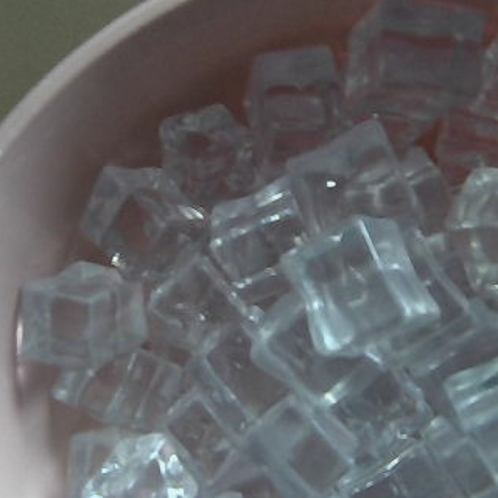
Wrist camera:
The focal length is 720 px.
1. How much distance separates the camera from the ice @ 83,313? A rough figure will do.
Around 18cm
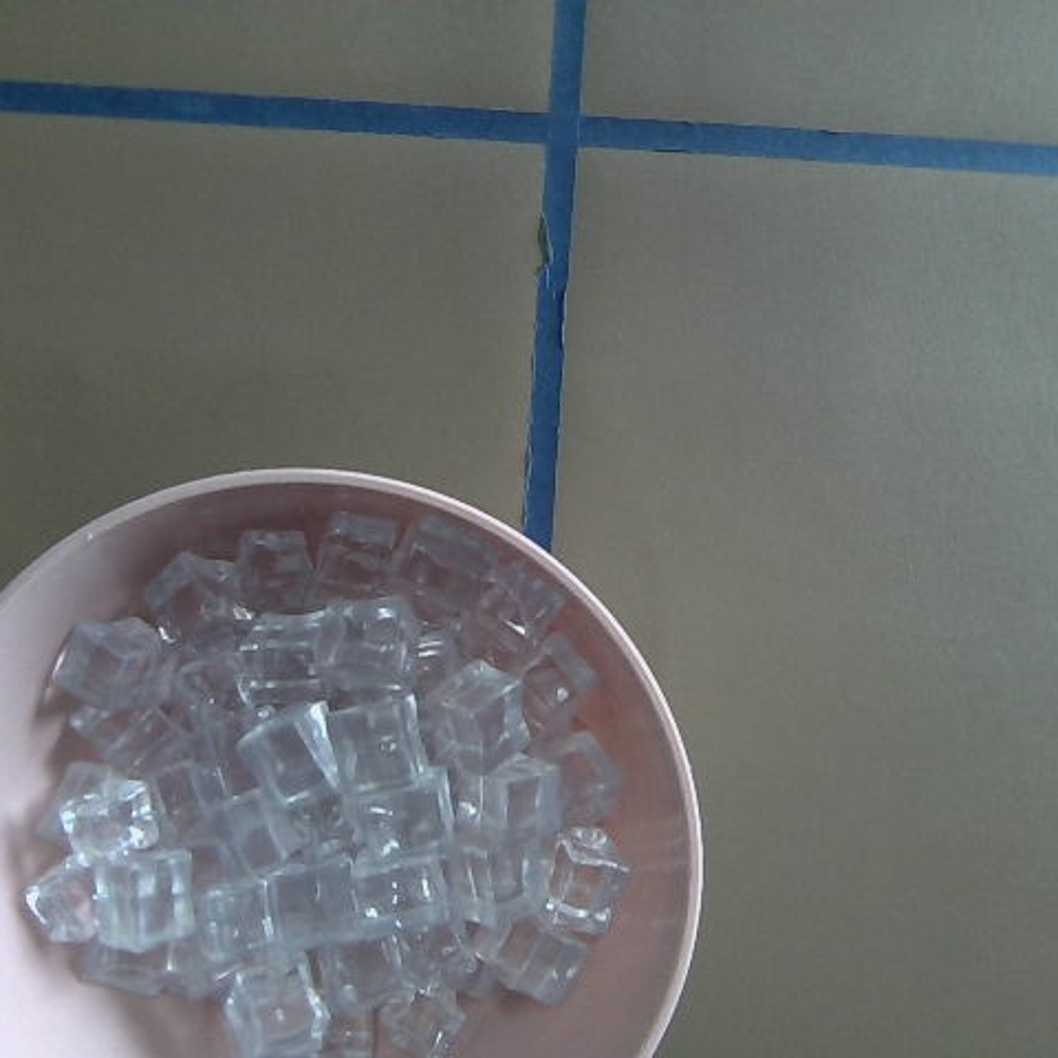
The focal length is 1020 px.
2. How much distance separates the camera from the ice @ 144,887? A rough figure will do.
Around 29cm
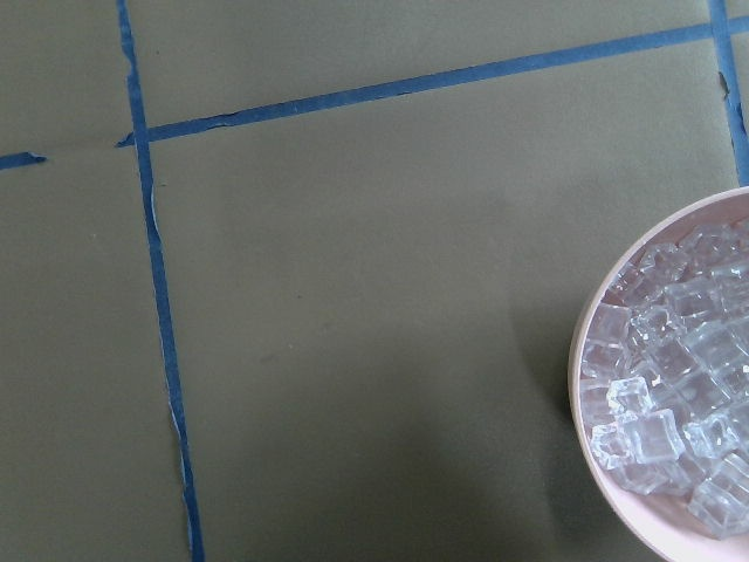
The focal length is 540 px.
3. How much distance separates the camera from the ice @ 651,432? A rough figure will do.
Around 30cm
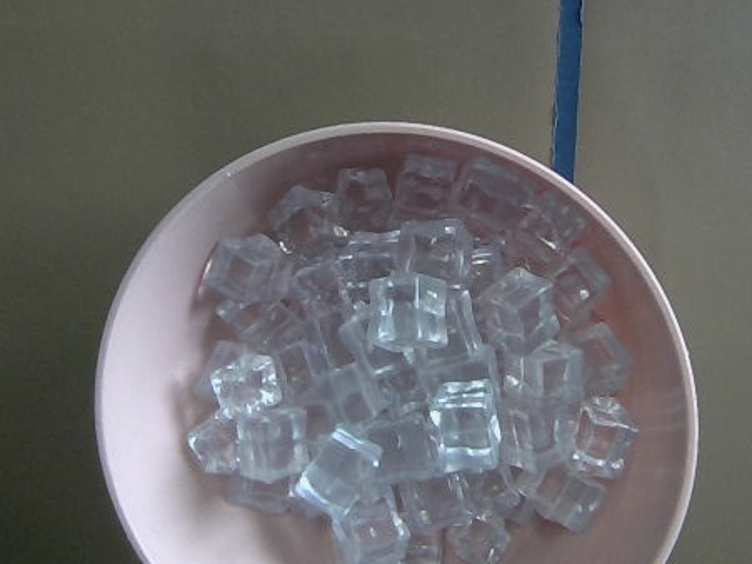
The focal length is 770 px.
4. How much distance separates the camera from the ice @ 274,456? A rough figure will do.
Around 30cm
